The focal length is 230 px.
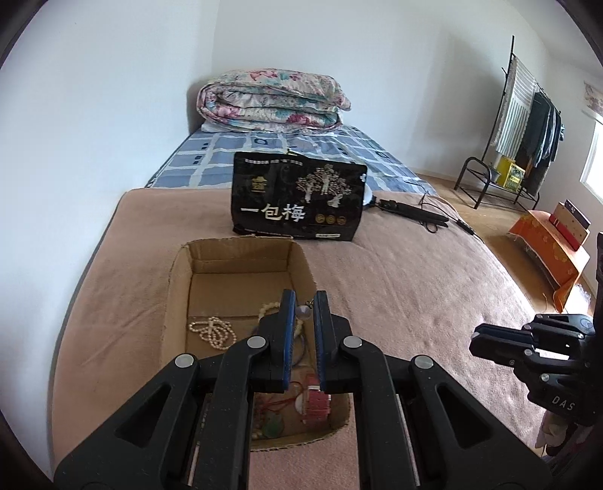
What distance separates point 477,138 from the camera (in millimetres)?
1692

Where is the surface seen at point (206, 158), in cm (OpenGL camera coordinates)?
(-33.3, 27.6, -72.4)

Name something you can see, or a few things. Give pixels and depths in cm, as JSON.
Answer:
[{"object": "black bag", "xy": [297, 200], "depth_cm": 40.1}, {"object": "small round silver pendant", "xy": [303, 311], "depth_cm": 11.8}, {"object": "open brown cardboard box", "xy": [181, 301], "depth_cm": 26.0}]

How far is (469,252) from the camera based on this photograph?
487mm

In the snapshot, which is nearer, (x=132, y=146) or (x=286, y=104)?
(x=132, y=146)

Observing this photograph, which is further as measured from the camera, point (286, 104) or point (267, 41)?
point (267, 41)

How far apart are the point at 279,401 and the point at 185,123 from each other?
1.080m

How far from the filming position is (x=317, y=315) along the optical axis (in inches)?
3.82

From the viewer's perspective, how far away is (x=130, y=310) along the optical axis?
252 millimetres

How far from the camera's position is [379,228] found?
1.654 feet

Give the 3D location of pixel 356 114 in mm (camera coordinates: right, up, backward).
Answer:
(396, 905, -1500)

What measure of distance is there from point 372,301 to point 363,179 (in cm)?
21.2

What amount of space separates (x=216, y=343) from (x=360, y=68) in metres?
1.732

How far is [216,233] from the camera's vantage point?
0.413 m

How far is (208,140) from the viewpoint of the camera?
88.8 cm

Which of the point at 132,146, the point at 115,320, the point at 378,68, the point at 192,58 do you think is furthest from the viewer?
the point at 378,68

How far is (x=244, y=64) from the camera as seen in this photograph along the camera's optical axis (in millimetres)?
1143

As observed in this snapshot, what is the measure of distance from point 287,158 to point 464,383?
18.07 inches
